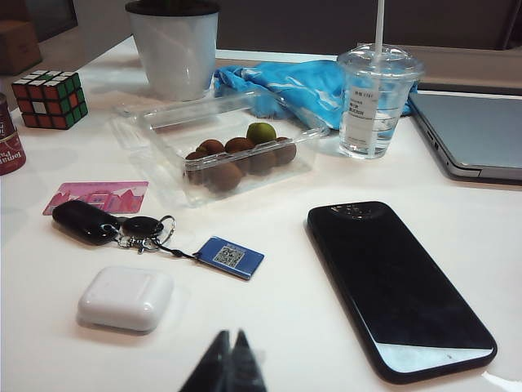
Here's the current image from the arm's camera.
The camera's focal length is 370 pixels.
I'd like to know which is nearer the camera: the black phone @ (399, 290) or the spot at pixel (452, 192). Tell me briefly.
the black phone @ (399, 290)
depth of the earbud case @ (127, 297)
(in centimeters) Tell me briefly.
Close to 24.0 centimeters.
i need the depth for the spot at pixel (211, 218)
(in centimeters) Answer in a sentence.
That's 34.1 centimeters.
Find the distance between the earbud case @ (127, 297) and the black phone @ (399, 290). (in centimeters) Tell me briefly.
About 18.8 centimeters apart.
